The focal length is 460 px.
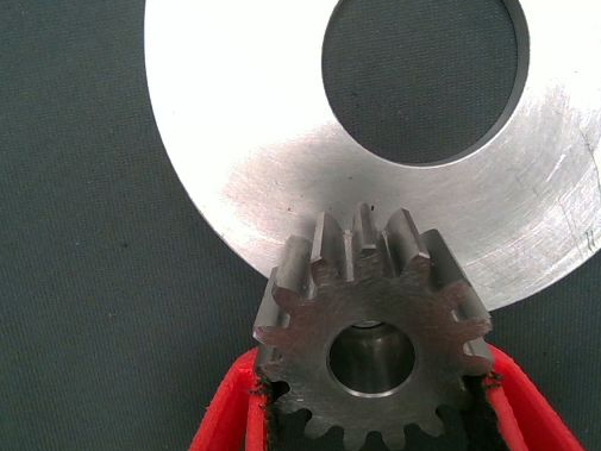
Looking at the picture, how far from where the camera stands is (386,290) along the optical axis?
0.072m

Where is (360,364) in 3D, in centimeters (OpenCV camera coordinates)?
(1.1, 2.5, 8.2)

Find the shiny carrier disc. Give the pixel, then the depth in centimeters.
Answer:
(240, 131), 11.8 centimeters

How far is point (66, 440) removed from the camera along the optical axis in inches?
5.70

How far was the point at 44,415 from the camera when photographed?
14.3 centimetres

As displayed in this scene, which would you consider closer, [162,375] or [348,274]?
[348,274]

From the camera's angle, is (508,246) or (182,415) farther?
(182,415)

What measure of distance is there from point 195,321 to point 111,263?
29 mm

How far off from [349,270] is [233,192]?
0.181 feet

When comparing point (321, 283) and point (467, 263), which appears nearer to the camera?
point (321, 283)

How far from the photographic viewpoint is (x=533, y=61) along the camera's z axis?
0.111 metres

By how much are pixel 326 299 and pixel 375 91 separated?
0.220 ft

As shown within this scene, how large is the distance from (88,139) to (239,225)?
0.047m

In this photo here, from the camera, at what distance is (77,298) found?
5.33 inches

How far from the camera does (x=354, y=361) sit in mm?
82

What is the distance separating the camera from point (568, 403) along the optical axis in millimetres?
135

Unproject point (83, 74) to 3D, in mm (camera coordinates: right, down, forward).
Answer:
(-56, -39, 123)

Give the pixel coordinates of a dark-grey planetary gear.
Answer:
[368, 326]

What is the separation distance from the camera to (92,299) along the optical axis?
13.5 cm
